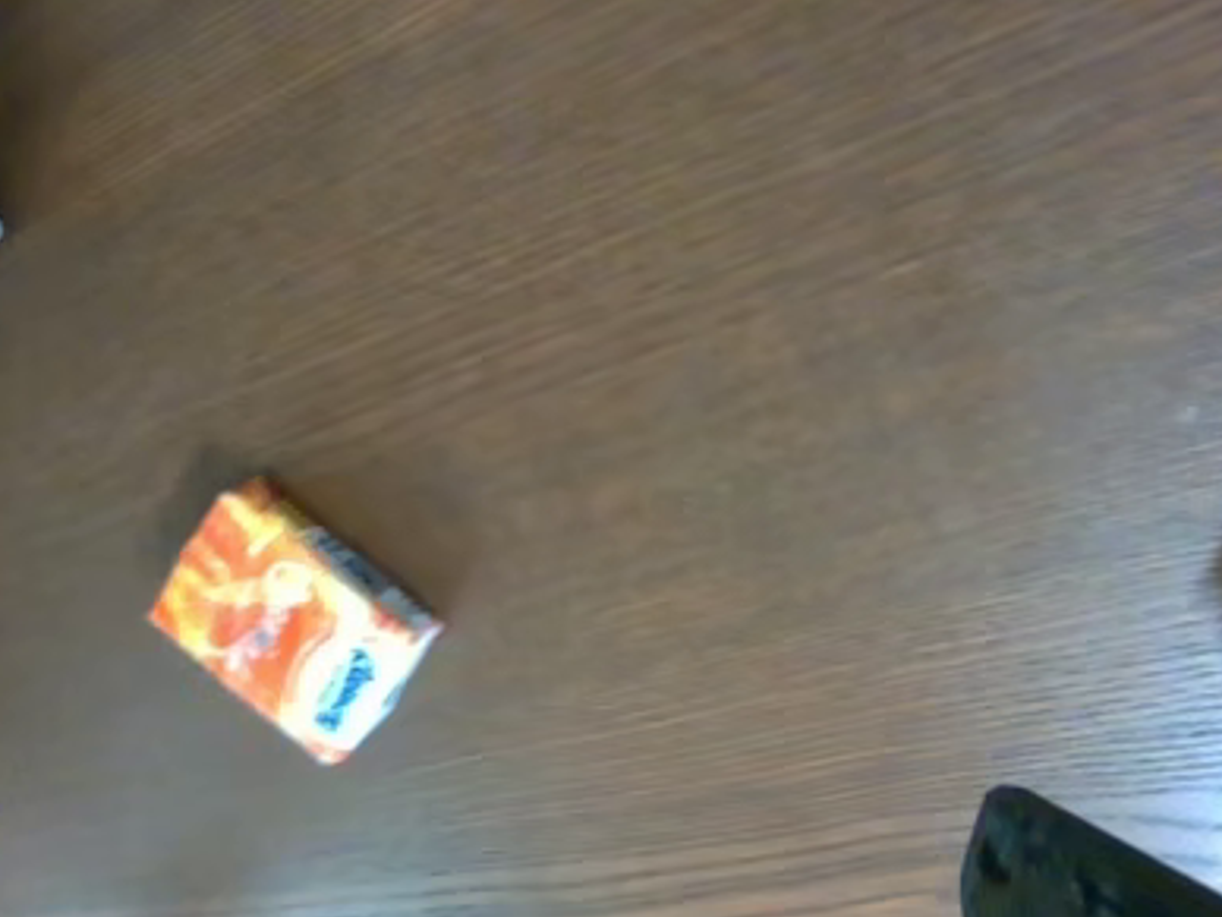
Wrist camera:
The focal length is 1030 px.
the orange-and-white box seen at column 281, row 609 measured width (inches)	3
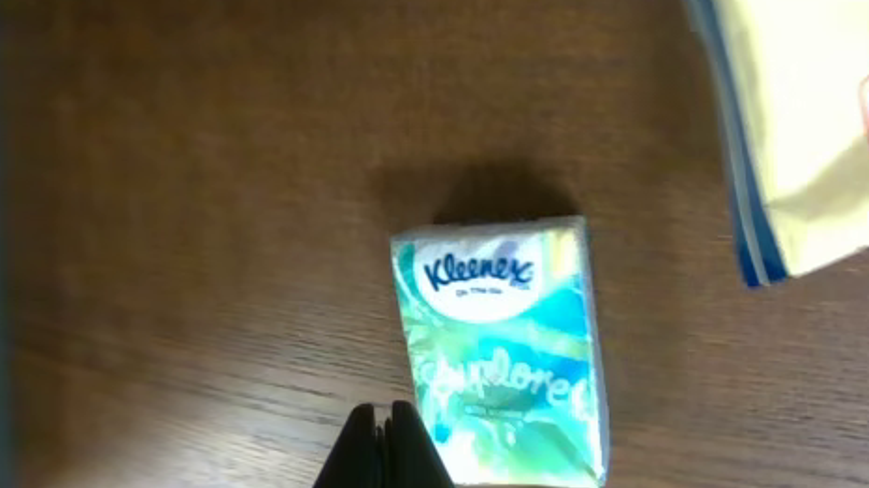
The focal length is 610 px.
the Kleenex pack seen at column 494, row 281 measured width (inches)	2
